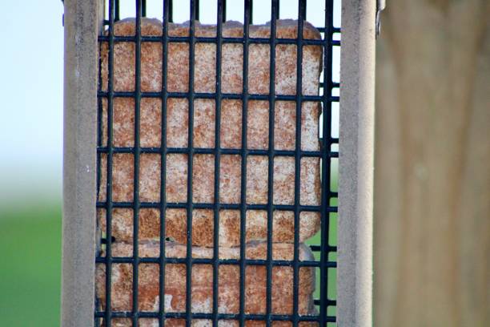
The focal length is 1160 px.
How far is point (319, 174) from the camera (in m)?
0.565
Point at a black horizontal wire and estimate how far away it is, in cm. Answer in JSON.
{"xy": [218, 316], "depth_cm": 55.8}
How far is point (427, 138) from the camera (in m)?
0.708
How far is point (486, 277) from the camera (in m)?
0.713
